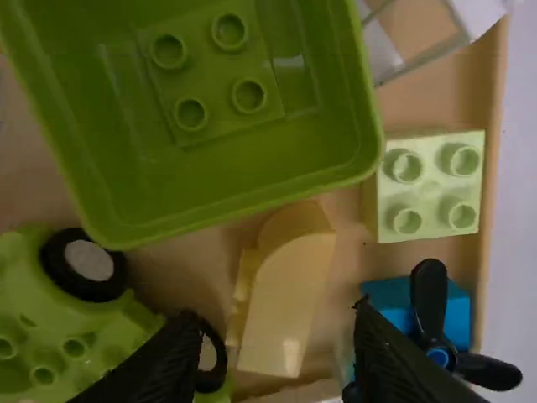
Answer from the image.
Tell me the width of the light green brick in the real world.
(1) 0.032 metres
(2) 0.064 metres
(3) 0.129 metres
1
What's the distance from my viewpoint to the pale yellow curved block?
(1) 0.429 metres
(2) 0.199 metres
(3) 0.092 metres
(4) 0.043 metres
3
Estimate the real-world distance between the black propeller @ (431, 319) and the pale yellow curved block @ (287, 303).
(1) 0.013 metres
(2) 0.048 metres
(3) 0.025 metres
2
